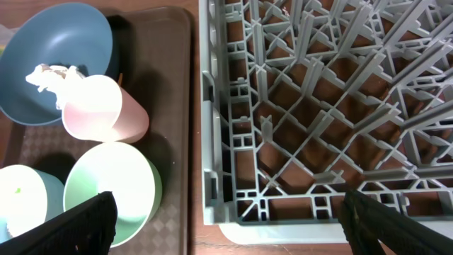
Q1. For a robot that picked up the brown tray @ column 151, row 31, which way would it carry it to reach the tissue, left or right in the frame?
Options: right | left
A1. left

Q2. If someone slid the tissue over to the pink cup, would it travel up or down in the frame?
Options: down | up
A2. down

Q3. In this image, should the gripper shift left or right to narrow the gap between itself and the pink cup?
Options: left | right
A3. left

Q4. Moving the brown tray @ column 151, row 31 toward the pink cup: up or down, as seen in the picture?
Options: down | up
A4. down

